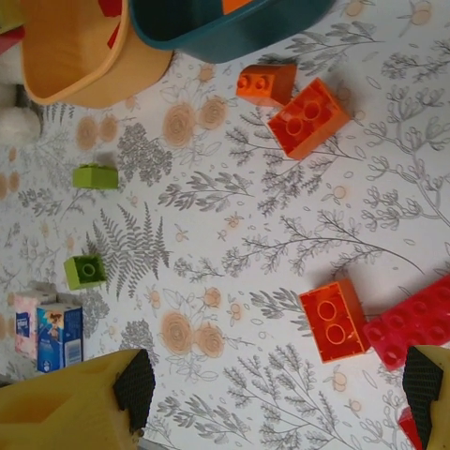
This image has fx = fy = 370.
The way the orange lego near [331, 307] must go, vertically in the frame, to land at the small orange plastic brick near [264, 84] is up.
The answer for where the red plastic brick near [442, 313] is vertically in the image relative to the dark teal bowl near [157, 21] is down.
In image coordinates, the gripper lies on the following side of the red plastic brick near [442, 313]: left.
